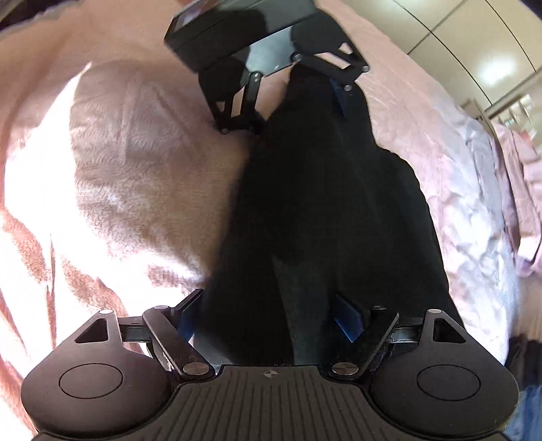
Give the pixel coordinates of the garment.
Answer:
[325,210]

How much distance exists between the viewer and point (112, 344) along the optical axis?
60mm

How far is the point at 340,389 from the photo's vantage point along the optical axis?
0.168 ft

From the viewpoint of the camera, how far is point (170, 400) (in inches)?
1.85

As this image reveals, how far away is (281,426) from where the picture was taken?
42mm

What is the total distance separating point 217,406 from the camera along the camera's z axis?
0.047m

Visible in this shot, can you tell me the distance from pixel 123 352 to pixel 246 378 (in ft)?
0.120

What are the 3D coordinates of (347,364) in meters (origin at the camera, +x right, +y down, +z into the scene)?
(0.020, 0.035, 0.060)

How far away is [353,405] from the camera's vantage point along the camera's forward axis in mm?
46

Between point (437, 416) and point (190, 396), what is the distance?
0.058 m

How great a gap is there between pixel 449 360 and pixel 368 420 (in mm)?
33

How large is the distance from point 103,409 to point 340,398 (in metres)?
0.056

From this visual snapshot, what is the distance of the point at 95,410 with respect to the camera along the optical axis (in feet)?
0.118

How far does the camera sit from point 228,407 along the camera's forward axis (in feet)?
0.155

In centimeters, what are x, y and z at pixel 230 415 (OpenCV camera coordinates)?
(-1.0, 3.9, 4.5)
